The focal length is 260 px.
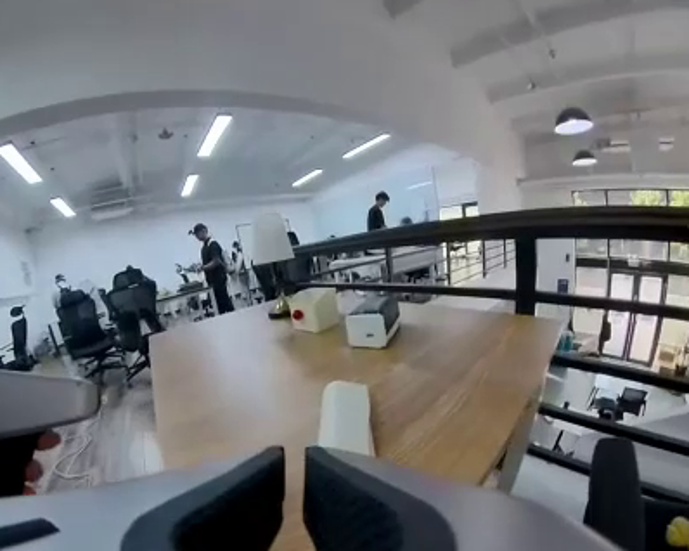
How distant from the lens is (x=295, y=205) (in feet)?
20.848

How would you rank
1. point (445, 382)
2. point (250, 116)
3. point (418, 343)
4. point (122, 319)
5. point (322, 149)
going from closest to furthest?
point (445, 382) < point (418, 343) < point (122, 319) < point (250, 116) < point (322, 149)

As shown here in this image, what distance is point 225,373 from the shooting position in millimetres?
496

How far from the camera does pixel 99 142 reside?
297.1 centimetres

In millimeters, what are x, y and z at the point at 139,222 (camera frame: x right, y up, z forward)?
(-4409, 1360, 4712)

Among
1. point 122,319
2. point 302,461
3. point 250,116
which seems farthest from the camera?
point 250,116

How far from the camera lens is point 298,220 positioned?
6.343m

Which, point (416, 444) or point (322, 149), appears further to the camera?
point (322, 149)

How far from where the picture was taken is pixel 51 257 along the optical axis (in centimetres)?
353.1

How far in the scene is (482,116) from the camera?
4129mm

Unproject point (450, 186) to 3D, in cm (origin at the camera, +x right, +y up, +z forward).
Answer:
(204.0, 171.3, 499.8)

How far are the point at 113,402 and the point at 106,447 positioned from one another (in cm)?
80.0

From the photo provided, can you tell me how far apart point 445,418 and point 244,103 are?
87.19 inches

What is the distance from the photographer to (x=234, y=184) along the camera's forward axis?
575.0 centimetres

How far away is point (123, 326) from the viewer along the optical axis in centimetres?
191.0

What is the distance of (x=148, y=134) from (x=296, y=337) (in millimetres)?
4799

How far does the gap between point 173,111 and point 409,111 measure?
326.2 cm

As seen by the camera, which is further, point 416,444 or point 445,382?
point 445,382

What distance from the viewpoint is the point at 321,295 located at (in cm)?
72.8

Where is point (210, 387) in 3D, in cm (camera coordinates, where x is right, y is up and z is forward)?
(-26.1, -21.7, 43.7)

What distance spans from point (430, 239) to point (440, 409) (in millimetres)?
674

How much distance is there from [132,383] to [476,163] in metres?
6.018

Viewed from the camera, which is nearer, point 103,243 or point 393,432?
point 393,432
